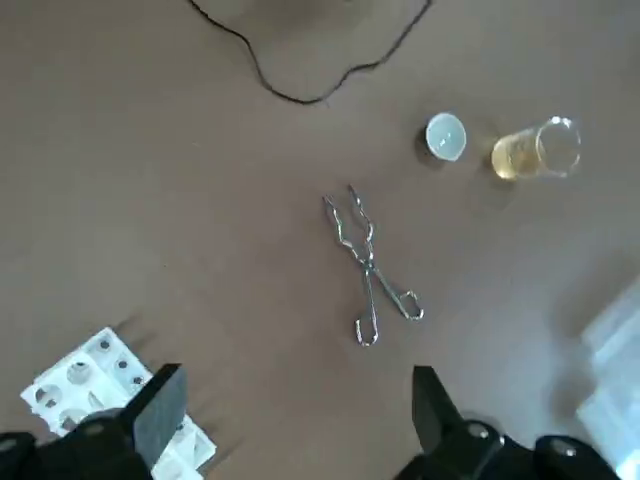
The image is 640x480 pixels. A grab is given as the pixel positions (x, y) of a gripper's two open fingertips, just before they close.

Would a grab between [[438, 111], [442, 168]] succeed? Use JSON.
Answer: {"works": true}

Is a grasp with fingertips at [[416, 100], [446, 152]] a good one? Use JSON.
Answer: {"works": false, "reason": "finger_hits_object"}

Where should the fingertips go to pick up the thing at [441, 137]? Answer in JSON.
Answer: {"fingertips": [[430, 111], [448, 168]]}

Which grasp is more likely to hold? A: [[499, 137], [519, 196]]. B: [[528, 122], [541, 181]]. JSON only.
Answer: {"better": "B", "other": "misses"}

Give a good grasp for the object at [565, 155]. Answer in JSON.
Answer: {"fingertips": [[534, 120], [543, 181]]}

